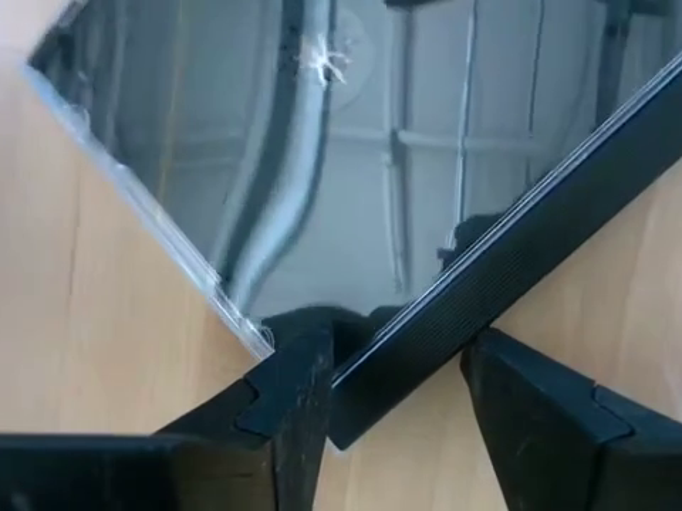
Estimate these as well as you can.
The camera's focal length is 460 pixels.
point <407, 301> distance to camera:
10.3 centimetres.
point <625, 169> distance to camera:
9.3 centimetres.
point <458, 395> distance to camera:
10.1 centimetres.
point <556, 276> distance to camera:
9.7 centimetres.
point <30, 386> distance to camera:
13.8 centimetres.
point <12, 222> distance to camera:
14.3 centimetres.
